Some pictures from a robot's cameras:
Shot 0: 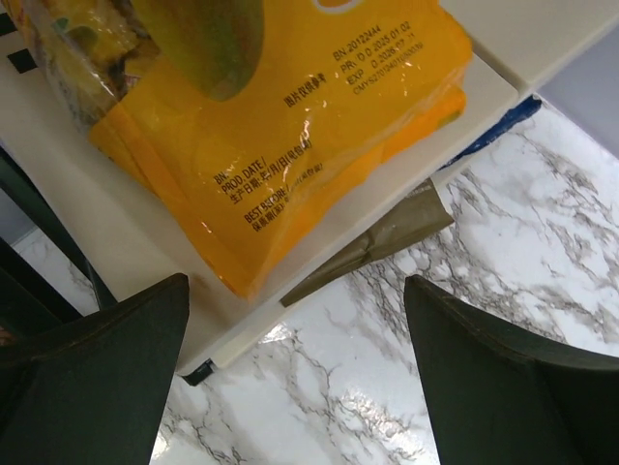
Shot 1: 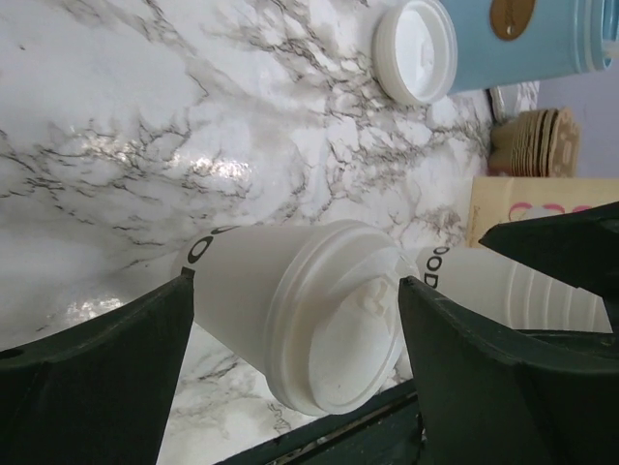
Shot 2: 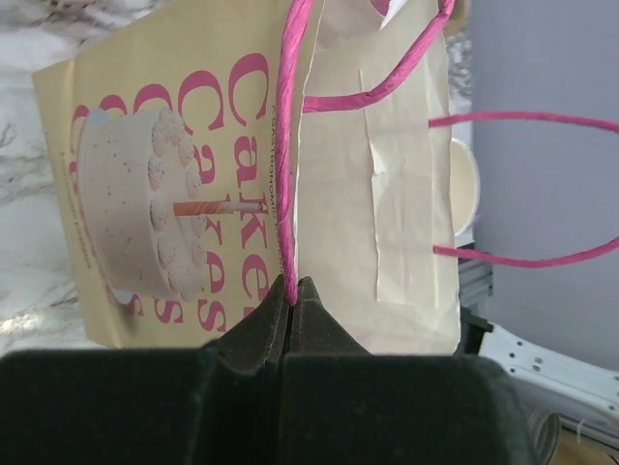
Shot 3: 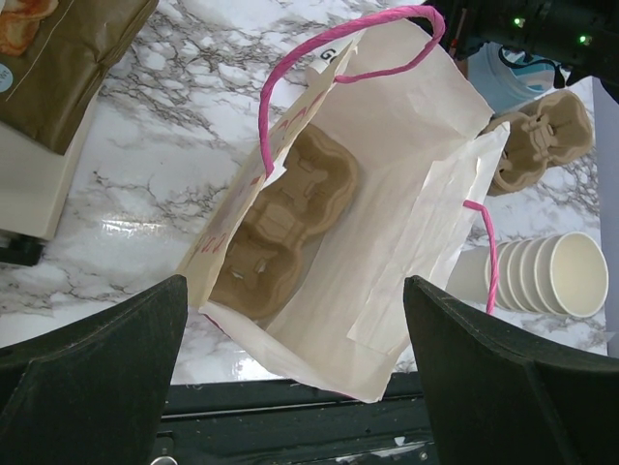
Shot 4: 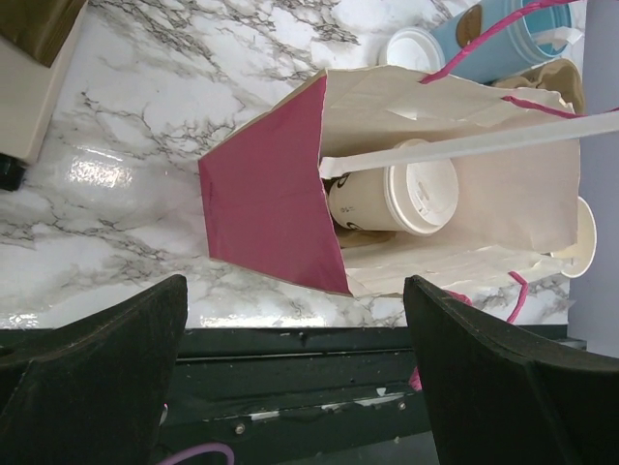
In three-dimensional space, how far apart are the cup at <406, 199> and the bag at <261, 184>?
139 millimeters

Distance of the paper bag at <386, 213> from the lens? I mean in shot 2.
233 millimeters

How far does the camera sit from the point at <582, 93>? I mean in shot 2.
594 millimeters

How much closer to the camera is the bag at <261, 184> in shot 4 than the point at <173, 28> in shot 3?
195 millimeters

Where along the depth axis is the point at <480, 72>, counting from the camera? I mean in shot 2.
709 millimeters

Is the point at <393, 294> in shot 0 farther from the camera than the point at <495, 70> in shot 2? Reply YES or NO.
NO

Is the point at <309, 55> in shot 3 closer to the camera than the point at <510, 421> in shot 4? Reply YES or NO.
NO

